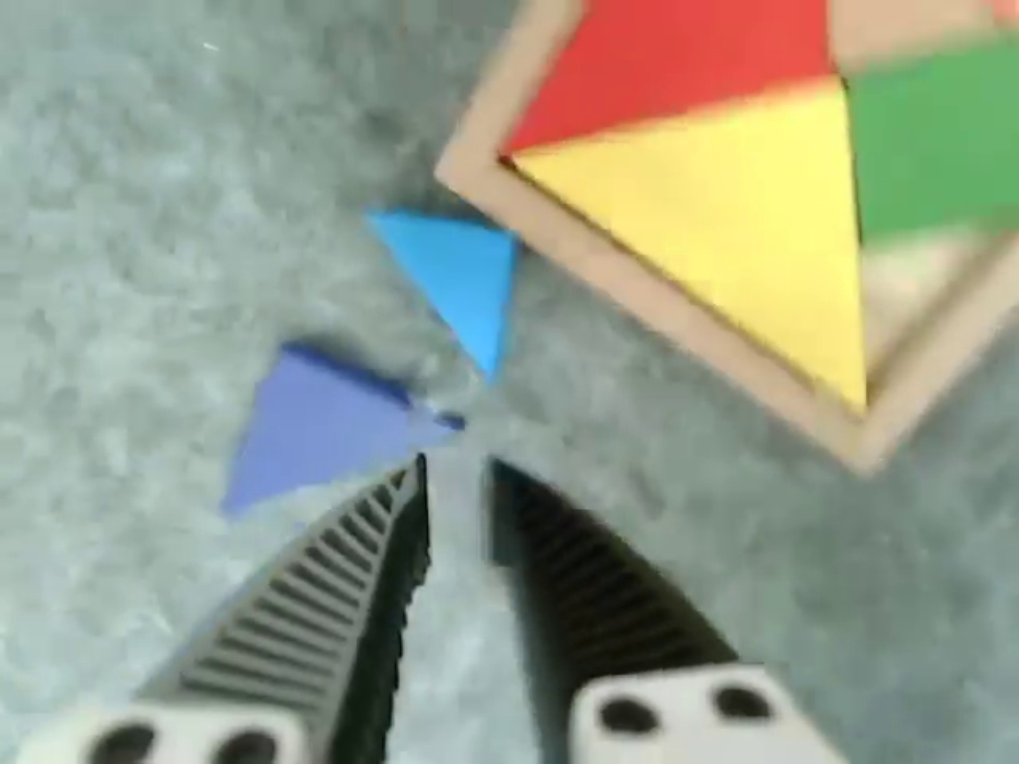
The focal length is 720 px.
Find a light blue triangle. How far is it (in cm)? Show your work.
Pixel: (456, 279)
Opposite edges: (427, 297), (511, 234)
Size in pixels = √((511 - 427)² + (297 - 234)²) = 105 px
Physical size ≈ 2.3 cm
Distance from the camera = focal length · physical size / size in pixels = 720 · 2.3 / 105 = 15.8 cm
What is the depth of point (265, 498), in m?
0.19
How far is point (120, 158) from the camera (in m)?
0.17
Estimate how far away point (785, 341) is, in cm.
15.6
